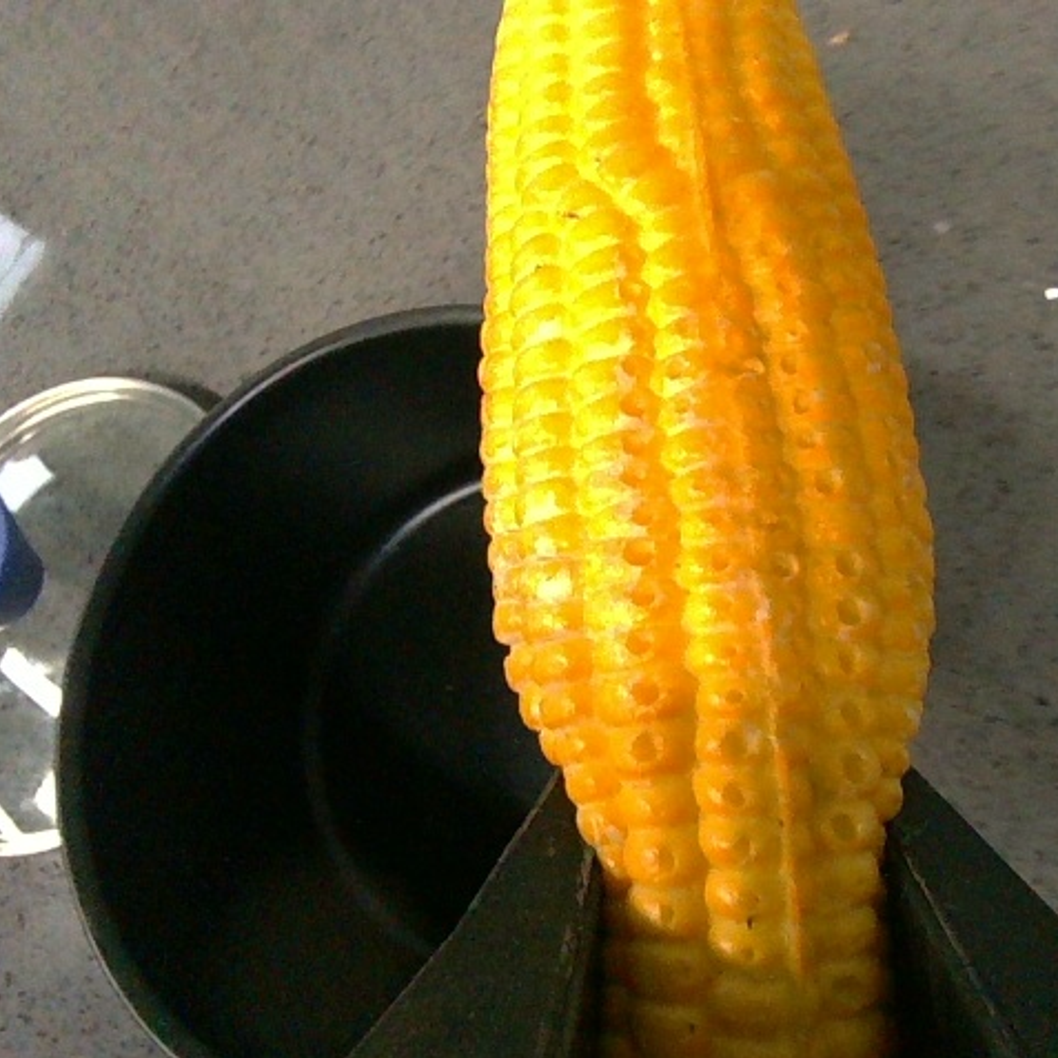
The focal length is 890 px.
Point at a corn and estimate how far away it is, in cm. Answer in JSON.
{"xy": [710, 522], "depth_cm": 7.5}
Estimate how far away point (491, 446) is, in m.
0.09
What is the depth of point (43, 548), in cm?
32.2
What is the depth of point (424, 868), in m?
0.25
